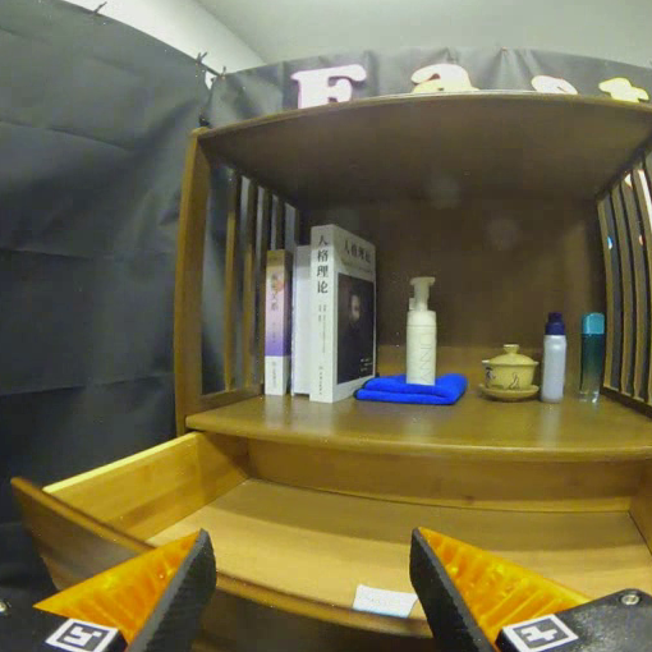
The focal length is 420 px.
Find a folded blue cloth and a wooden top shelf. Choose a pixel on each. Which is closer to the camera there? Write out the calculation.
Folded blue cloth: pixel (413, 390), depth ≈ 54.8 cm
Wooden top shelf: pixel (439, 132), depth ≈ 39.4 cm
Depths: 39.4 < 54.8
Closer to the camera: wooden top shelf
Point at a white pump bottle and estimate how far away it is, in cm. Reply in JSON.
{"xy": [421, 333], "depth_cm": 58.7}
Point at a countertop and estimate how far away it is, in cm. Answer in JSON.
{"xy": [451, 426], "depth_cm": 41.6}
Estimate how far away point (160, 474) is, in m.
0.383
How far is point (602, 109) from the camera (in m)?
0.261
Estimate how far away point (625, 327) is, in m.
0.466
